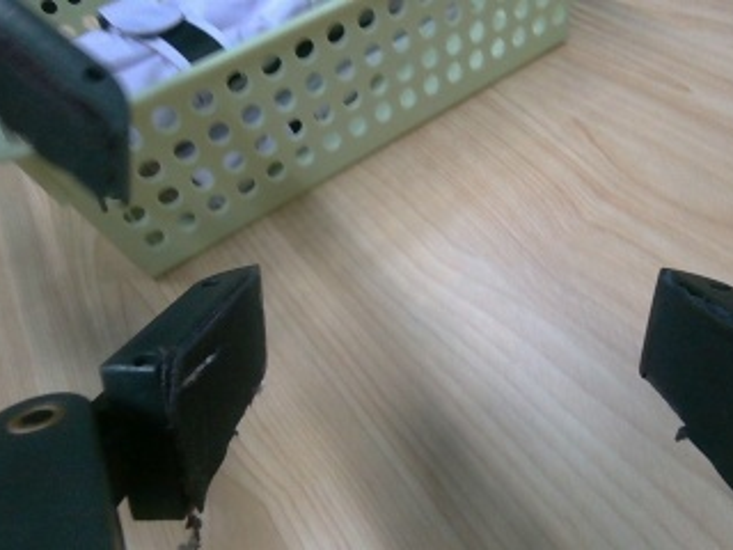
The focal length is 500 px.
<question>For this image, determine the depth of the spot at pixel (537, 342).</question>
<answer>Maybe 18.2 centimeters.</answer>
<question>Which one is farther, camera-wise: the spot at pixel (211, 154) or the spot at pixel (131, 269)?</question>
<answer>The spot at pixel (131, 269) lies farther out.</answer>
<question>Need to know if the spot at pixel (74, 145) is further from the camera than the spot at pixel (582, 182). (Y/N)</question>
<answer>N</answer>
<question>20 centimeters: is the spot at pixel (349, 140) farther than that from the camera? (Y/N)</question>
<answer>Y</answer>
